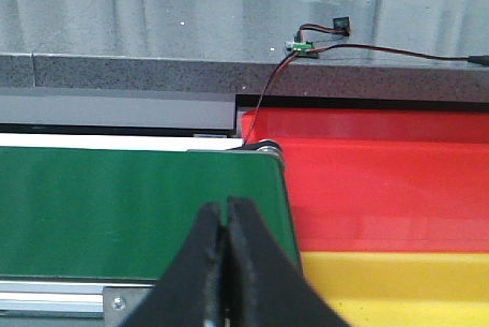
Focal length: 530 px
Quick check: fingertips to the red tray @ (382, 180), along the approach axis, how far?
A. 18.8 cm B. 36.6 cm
B. 36.6 cm
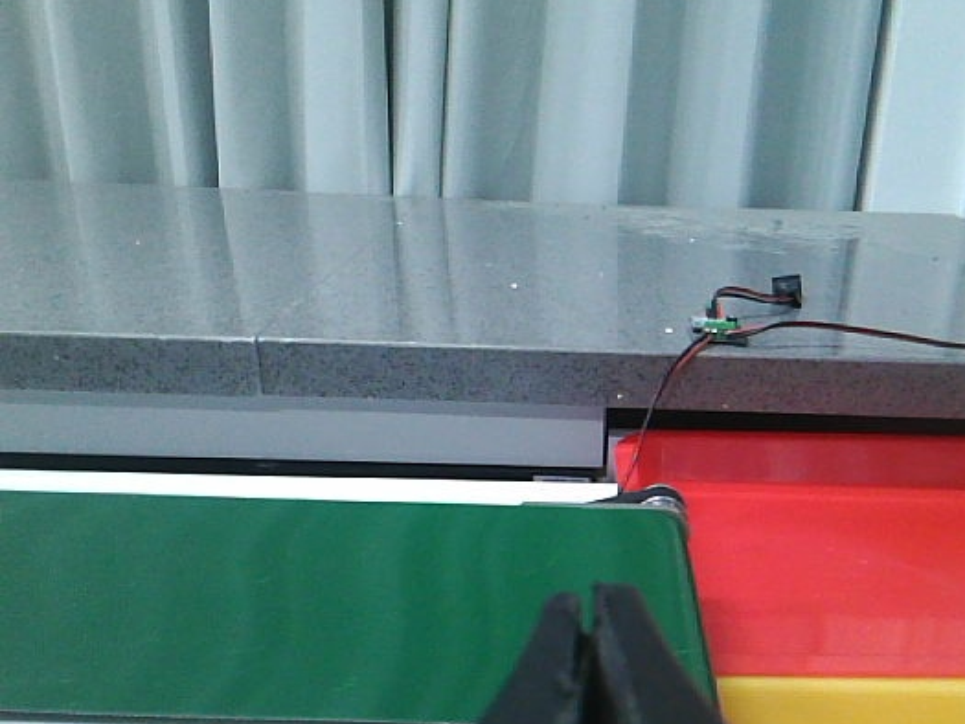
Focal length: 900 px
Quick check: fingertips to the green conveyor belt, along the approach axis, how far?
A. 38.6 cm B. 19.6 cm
B. 19.6 cm
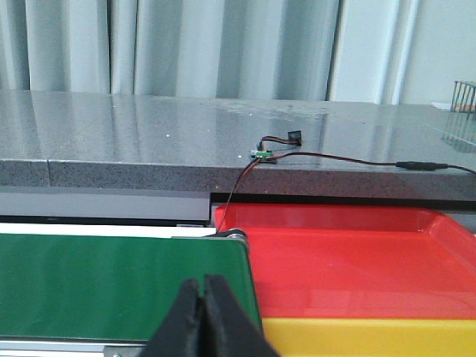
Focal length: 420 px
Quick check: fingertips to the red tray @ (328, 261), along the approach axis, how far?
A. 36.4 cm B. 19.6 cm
A. 36.4 cm
